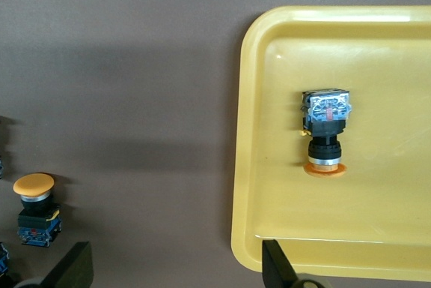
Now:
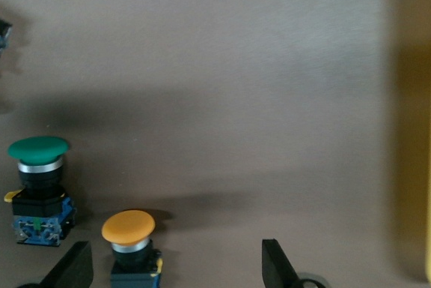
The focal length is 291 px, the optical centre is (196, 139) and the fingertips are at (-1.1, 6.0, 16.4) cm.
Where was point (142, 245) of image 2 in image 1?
[41, 198]
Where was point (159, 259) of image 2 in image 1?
[57, 210]
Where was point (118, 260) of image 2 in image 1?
[24, 206]
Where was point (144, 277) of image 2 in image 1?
[41, 220]
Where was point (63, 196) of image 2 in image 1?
out of view
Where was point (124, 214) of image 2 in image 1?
[32, 176]
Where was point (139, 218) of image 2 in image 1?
[42, 180]
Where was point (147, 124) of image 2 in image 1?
[55, 114]
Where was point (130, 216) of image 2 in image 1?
[36, 177]
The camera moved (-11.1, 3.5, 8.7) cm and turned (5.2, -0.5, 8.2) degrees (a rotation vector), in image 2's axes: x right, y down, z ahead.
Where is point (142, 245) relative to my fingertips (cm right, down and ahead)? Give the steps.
Same point in image 1: (41, 198)
Lens distortion: small
Without the rotation = (41, 198) rotated by (-5.2, 0.5, -8.2) degrees = (52, 248)
Parallax in x = 52 - 142 = -90 px
Pixels from centre = 52 - 196 = -144 px
Depth = (focal length × move right - pixels from centre × move ahead) / parallax = (291 × (-11.1) - (-144) × 8.7) / (-90) = (-3230.1 - (-1252.8)) / (-90) = -1977.3 / (-90) = 22.0 cm
Right of the camera = (x - centre x) × depth / focal length = (142 - 196) × 22.0 / 291 = -4.1 cm
Down from the camera = (y - centre y) × depth / focal length = (245 - 139) × 22.0 / 291 = 8.0 cm
Offset = (right, down, depth) - fingertips = (-4.1, 8.0, 22.0) - (-1.1, 6.0, 16.4) = (-3.0, 2.0, 5.6) cm
If I closed now, would that point be between the fingertips? no
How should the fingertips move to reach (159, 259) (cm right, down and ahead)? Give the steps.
Same point in image 1: (57, 210)
Lens distortion: small
Without the rotation = (57, 210) rotated by (-5.2, 0.5, -8.2) degrees = (70, 258)
Parallax in x = 70 - 159 = -89 px
Pixels from centre = 70 - 196 = -126 px
Depth = (focal length × move right - pixels from centre × move ahead) / parallax = (291 × (-11.1) - (-126) × 8.7) / (-89) = (-3230.1 - (-1096.2)) / (-89) = -2133.9 / (-89) = 24.0 cm
Right of the camera = (x - centre x) × depth / focal length = (159 - 196) × 24.0 / 291 = -3.1 cm
Down from the camera = (y - centre y) × depth / focal length = (259 - 139) × 24.0 / 291 = 9.9 cm
Offset = (right, down, depth) - fingertips = (-3.1, 9.9, 24.0) - (-1.1, 6.0, 16.4) = (-2.0, 3.9, 7.6) cm
If I closed now, would that point be between the fingertips? no
